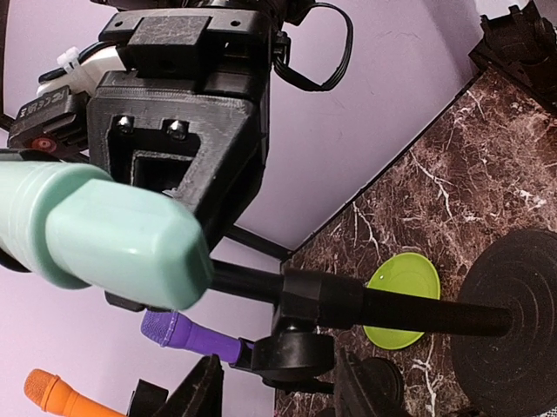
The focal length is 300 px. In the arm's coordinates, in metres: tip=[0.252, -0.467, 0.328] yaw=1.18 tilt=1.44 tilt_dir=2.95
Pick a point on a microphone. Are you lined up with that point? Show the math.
Microphone: pixel (82, 229)
Where the gripper would land if lowered vertically: (278, 367)
Offset right in the picture ≈ 0.038 m (as if seen from straight overhead; perspective puts the point's pixel left of the landing spot)
Offset up in the picture ≈ -0.005 m (as if seen from straight overhead; perspective puts the point's pixel above the landing spot)
Picture right, in the arm's axes = (cos(yaw), sin(yaw)) = (cos(1.18), sin(1.18)) = (0.381, 0.925)
Picture up, in the arm's axes = (-sin(yaw), cos(yaw)) = (-0.925, 0.381)
Move = offset right × picture right + offset up × picture up = 0.038 × (0.381, 0.925) + (-0.005) × (-0.925, 0.381) = (0.019, 0.033) m
Goal = tip + move = (0.252, -0.467) + (0.019, 0.033) = (0.271, -0.434) m
Length of the move = √(0.019² + 0.033²) = 0.038 m
Lined up (within 0.02 m)? 0.038 ≥ 0.02, so no
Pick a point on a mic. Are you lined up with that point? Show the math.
Mic: pixel (172, 330)
Where the gripper would land if lowered vertically: (278, 367)
Offset right in the picture ≈ -0.219 m
Offset up in the picture ≈ 0.115 m
Picture right, in the arm's axes = (cos(yaw), sin(yaw)) = (cos(1.18), sin(1.18)) = (0.381, 0.925)
Picture up, in the arm's axes = (-sin(yaw), cos(yaw)) = (-0.925, 0.381)
Move = offset right × picture right + offset up × picture up = -0.219 × (0.381, 0.925) + 0.115 × (-0.925, 0.381) = (-0.190, -0.159) m
Goal = tip + move = (0.252, -0.467) + (-0.190, -0.159) = (0.062, -0.626) m
Length of the move = √((-0.190)² + (-0.159)²) = 0.248 m
Lined up (within 0.02 m)? 0.248 ≥ 0.02, so no
